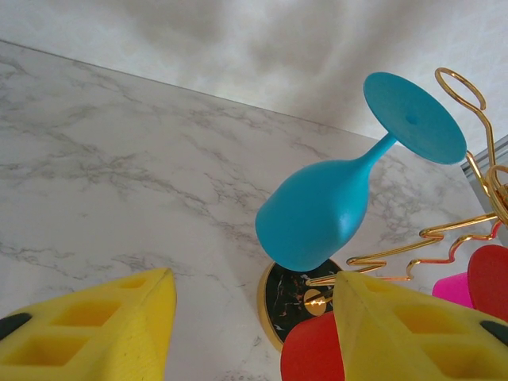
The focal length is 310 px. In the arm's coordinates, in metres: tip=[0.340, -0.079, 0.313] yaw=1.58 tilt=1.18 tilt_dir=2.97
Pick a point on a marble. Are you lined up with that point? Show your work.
Marble: at (131, 175)
Where the gripper would land if lowered vertically: (140, 372)
Offset right in the picture ≈ -0.066 m
Offset up in the picture ≈ 0.239 m
Picture right, in the arm's axes = (cos(yaw), sin(yaw)) = (cos(1.58), sin(1.58)) = (-0.009, 1.000)
Picture up, in the arm's axes = (-sin(yaw), cos(yaw)) = (-1.000, -0.009)
Move = offset right × picture right + offset up × picture up = -0.066 × (-0.009, 1.000) + 0.239 × (-1.000, -0.009) = (-0.238, -0.068) m
Target = tip + move = (0.340, -0.079) + (-0.238, -0.068) = (0.102, -0.147) m
Distance to move = √((-0.238)² + (-0.068)²) = 0.248 m
Lined up (within 0.02 m)? 0.248 ≥ 0.02, so no
